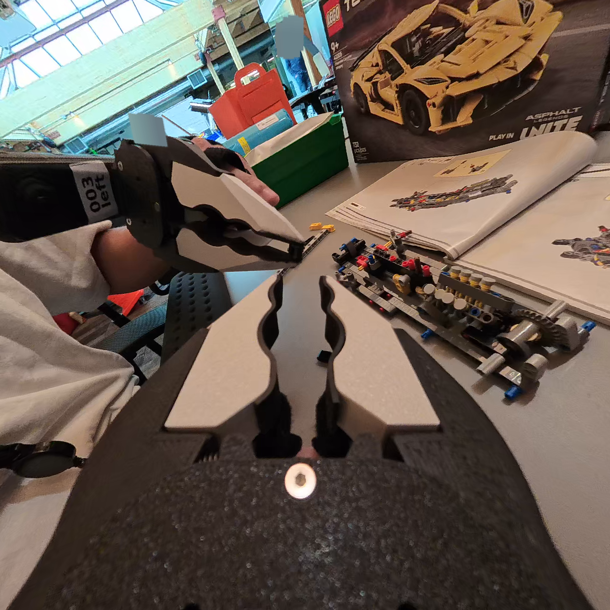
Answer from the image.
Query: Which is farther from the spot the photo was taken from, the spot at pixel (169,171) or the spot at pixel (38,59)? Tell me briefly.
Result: The spot at pixel (38,59) is further.
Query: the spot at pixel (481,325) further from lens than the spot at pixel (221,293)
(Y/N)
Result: N
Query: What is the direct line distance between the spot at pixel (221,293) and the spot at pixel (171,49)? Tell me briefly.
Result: About 272.0 inches apart.
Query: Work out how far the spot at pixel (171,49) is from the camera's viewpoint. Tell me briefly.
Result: It's about 188.3 inches away.
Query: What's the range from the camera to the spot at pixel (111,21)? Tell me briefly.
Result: That's 168.4 inches.
